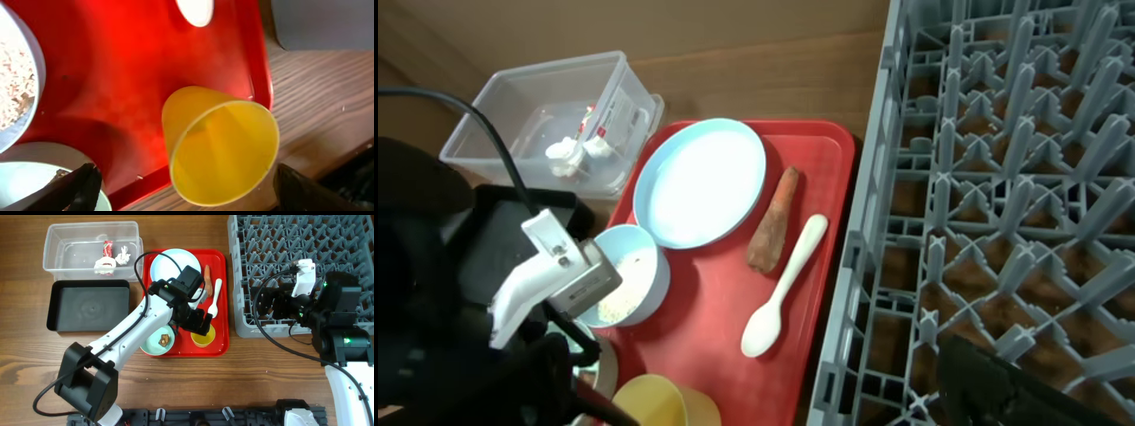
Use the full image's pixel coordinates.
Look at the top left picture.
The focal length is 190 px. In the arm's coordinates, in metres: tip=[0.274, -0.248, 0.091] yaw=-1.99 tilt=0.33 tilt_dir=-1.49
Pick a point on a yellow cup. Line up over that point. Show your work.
Yellow cup: pixel (219, 147)
Where the gripper would land: (176, 154)
Gap right in the image ≈ 0.048 m
Gap up in the image ≈ -0.025 m (measured parallel to the ground, though from here the point appears above the landing spot)
Image right, in the arm's axes = (cos(yaw), sin(yaw)) = (cos(-1.99), sin(-1.99)) = (-0.407, -0.913)
Image up, in the arm's axes = (-sin(yaw), cos(yaw)) = (0.913, -0.407)
Move = gap right * image right + gap up * image up = 0.048 * (-0.407, -0.913) + (-0.025) * (0.913, -0.407) = (-0.042, -0.034) m
Goal = tip + move = (0.274, -0.248) + (-0.042, -0.034) = (0.232, -0.282) m
Length of the move = sqrt((-0.042)^2 + (-0.034)^2) = 0.054 m
Lined up before moving (within 0.02 m)? 0.054 >= 0.02, so no
